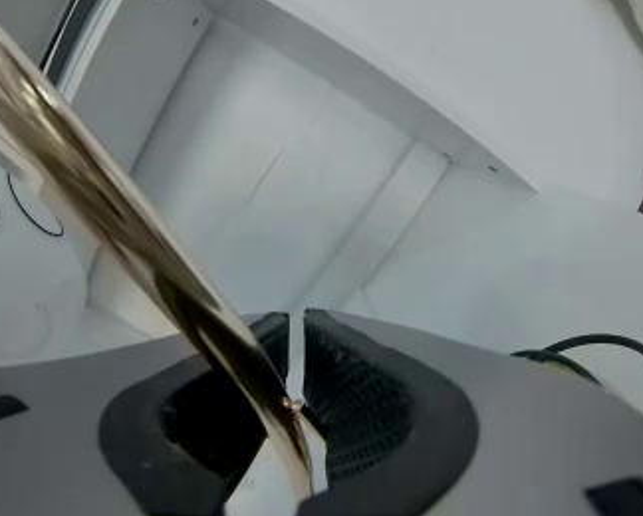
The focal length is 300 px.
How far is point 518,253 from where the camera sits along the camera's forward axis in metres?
0.322

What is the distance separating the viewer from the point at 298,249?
1.908 ft

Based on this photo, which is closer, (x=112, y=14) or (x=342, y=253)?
(x=112, y=14)

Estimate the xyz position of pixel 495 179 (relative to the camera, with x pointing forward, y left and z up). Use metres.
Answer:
(0.397, -0.255, 0.101)

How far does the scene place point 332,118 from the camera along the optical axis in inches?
18.96

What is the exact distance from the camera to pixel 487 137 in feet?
0.934

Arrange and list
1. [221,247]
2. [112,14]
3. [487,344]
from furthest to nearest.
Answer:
[221,247]
[487,344]
[112,14]

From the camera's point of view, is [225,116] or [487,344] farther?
[225,116]

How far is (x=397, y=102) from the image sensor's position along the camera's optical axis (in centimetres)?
32.2

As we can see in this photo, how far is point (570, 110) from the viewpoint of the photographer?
0.485 meters

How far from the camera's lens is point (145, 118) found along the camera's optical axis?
41.7 centimetres

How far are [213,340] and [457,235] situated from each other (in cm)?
42.5

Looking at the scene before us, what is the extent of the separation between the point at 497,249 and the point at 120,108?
1.755 ft

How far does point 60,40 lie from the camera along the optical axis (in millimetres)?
184

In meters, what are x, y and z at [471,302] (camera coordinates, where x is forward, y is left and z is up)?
(0.361, -0.181, -0.061)

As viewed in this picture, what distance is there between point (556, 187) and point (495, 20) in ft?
1.237

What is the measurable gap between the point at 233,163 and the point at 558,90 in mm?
681
